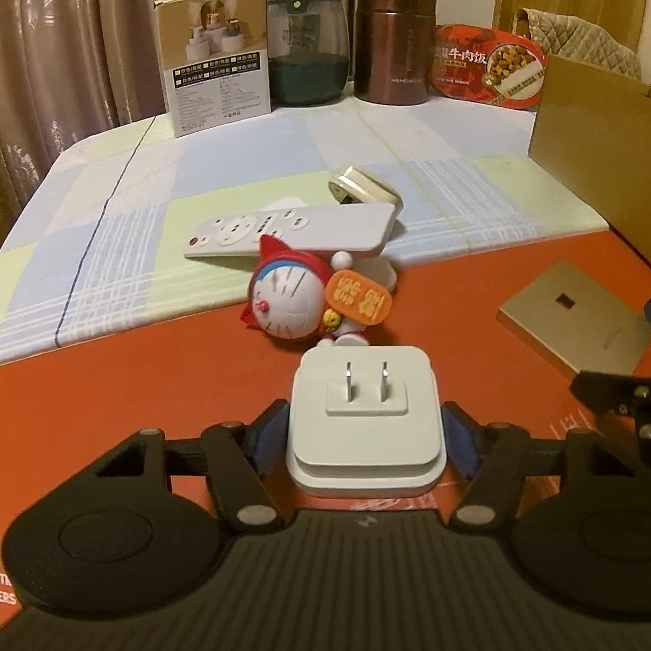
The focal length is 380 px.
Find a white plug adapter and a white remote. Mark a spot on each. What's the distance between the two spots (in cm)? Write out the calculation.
White plug adapter: pixel (366, 428), depth ≈ 12.7 cm
White remote: pixel (358, 229), depth ≈ 18.9 cm
Offset in the image plane ≈ 8.4 cm
Depth offset = 18.9 − 12.7 = 6.2 cm
Straight-line distance = √(offset in the image plane² + depth offset²) = √(8.4² + 6.2²) = 10.4 cm
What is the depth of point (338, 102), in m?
0.460
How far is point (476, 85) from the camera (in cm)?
48.6
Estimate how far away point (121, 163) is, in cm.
34.4
